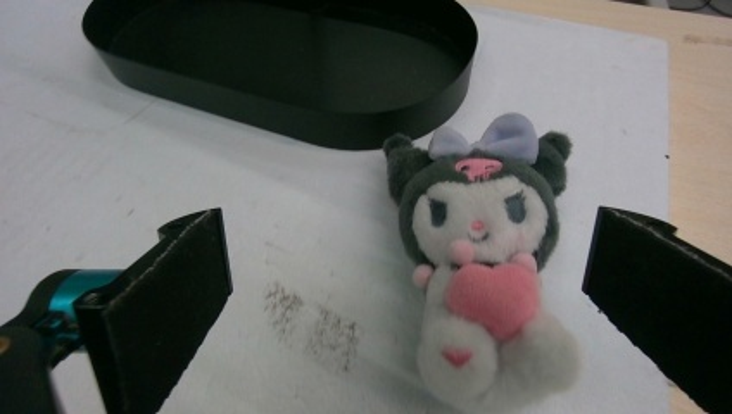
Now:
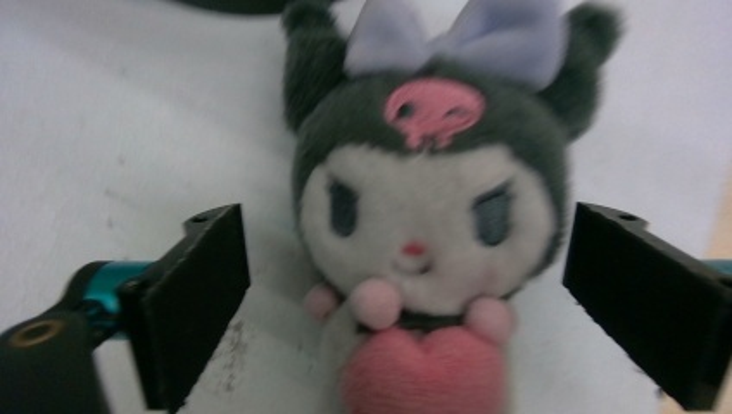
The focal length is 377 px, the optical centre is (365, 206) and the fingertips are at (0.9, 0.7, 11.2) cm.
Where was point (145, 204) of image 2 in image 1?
[291, 250]
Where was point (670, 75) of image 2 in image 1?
[614, 176]
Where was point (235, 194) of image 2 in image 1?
[350, 243]
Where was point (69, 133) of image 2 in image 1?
[245, 211]
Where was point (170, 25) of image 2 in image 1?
[309, 155]
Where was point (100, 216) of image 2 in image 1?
[261, 257]
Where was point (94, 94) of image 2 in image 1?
[261, 190]
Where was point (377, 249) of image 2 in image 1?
[459, 226]
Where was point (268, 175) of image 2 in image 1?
[371, 232]
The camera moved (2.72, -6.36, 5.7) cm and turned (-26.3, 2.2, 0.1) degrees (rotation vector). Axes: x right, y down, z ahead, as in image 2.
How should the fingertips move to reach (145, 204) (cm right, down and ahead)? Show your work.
In image 1: (291, 250)
Lens distortion: small
Corrected for the turn = (291, 250) rotated by (26.3, -2.2, -0.1) degrees = (271, 71)
Disparity in y = 71 − 204 = -133 px
Pixels from centre = 71 − 206 = -135 px
Depth = (focal length × move down − pixels from centre × move ahead) ÷ disparity = (377 × (-6.36) − (-135) × 5.7) ÷ (-133) = (-2397.72 − (-769.5)) ÷ (-133) = -1628.22 ÷ (-133) = 12.2 cm
Right of the camera = (x − centre x) × depth ÷ focal length = (145 − 365) × 12.2 ÷ 377 = -7.1 cm
Down from the camera = (y − centre y) × depth ÷ focal length = (204 − 206) × 12.2 ÷ 377 = -0.1 cm
From the fingertips = (right, down, depth) − fingertips = (-7.1, -0.1, 12.2) − (0.9, 0.7, 11.2) = (-8.0, -0.8, 1.0) cm
Would the fingertips close on that exact spot? no
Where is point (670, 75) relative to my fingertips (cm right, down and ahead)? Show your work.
In image 1: (614, 176)
Lens distortion: small
Corrected for the turn = (614, 176) rotated by (26.3, -2.2, -0.1) degrees = (631, -16)
Disparity in y = -16 − 75 = -91 px
Pixels from centre = -16 − 206 = -222 px
Depth = (focal length × move down − pixels from centre × move ahead) ÷ disparity = (377 × (-6.36) − (-222) × 5.7) ÷ (-91) = (-2397.72 − (-1265.4)) ÷ (-91) = -1132.32 ÷ (-91) = 12.4 cm
Right of the camera ≈ 10.2 cm
Down from the camera ≈ -4.4 cm
From the fingertips = (right, down, depth) − fingertips = (10.2, -4.4, 12.4) − (0.9, 0.7, 11.2) = (9.3, -5.1, 1.2) cm
Would the fingertips close on that exact spot? no
